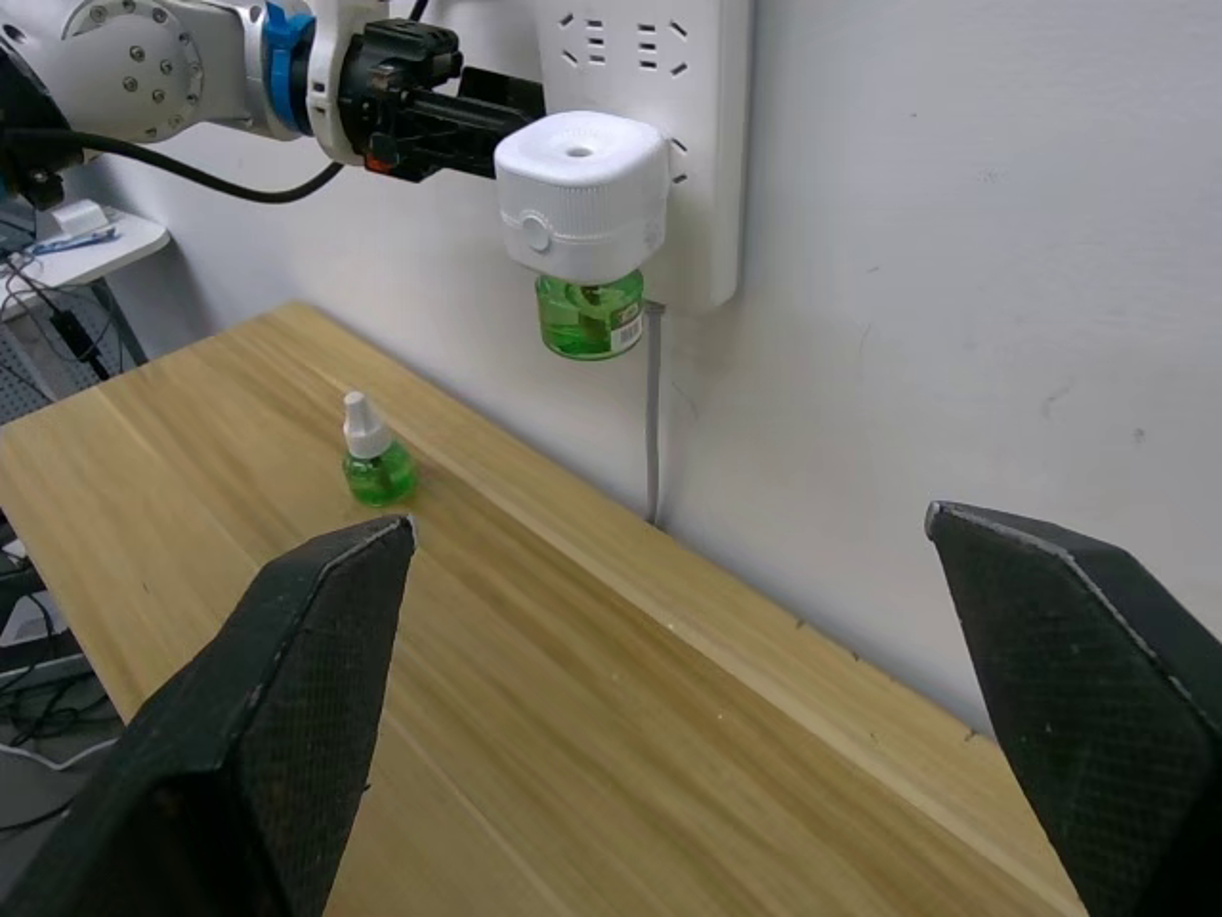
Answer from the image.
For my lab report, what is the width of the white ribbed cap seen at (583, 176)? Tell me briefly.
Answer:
Probably around 6.4cm.
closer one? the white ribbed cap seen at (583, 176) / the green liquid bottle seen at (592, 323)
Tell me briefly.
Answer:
Pretty sure it's the white ribbed cap.
